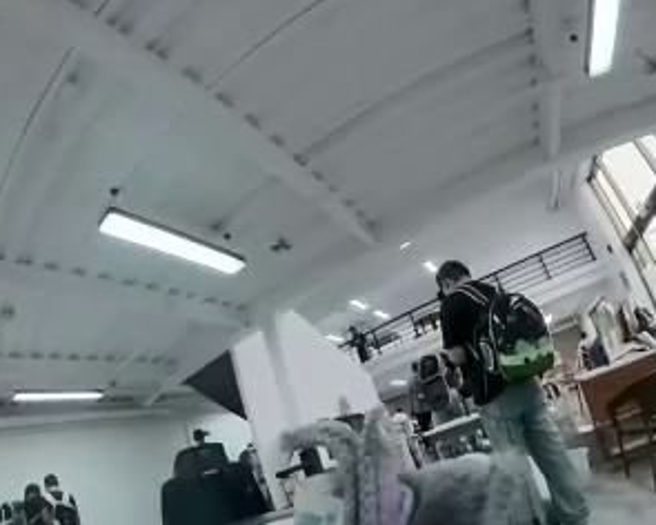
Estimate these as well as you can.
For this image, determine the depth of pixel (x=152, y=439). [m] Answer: 4.805 m
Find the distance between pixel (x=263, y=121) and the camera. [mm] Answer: 2341 mm
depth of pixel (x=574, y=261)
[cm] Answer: 460.0 cm
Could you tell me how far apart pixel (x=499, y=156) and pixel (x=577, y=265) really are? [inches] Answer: 111.8 in
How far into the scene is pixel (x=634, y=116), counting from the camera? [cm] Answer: 259.7 cm
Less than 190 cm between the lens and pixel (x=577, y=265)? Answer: no
